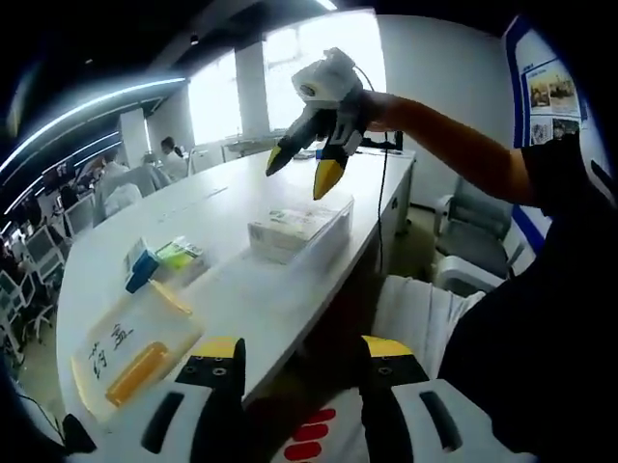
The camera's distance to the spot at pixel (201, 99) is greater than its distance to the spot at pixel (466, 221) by 159.4 centimeters.
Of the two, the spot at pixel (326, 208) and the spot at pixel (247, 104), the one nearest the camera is the spot at pixel (326, 208).
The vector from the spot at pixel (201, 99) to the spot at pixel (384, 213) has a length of 392.6 centimeters.
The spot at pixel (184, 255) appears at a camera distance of 31.2 centimeters.
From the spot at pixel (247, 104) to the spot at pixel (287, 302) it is 304.1 centimeters.
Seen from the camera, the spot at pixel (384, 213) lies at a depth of 49.9 centimeters.
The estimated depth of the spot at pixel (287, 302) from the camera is 25.7 centimeters.
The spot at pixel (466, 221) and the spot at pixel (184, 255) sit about 143.0 centimeters from each other.
